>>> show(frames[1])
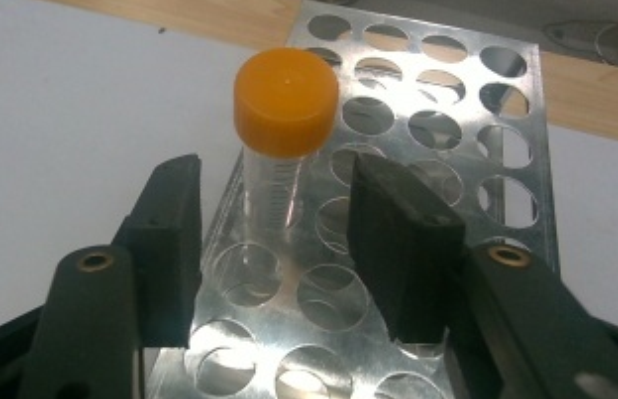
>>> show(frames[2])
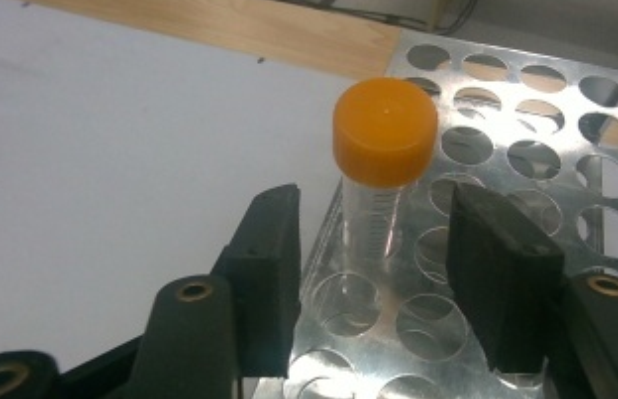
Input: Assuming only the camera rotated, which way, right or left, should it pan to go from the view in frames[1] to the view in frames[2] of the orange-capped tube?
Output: left
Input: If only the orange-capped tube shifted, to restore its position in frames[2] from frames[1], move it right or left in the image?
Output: right
